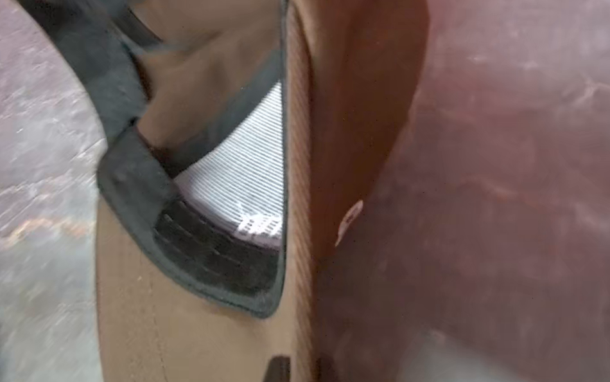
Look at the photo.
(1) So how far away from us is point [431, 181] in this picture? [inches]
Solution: Around 7.4in
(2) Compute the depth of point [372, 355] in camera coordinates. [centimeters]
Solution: Around 17.9cm
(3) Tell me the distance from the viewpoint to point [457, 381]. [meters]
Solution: Around 0.163m
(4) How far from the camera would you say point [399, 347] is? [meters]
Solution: Around 0.175m
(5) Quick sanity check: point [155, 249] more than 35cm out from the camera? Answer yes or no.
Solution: No
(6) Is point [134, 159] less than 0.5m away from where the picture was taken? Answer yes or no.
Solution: Yes
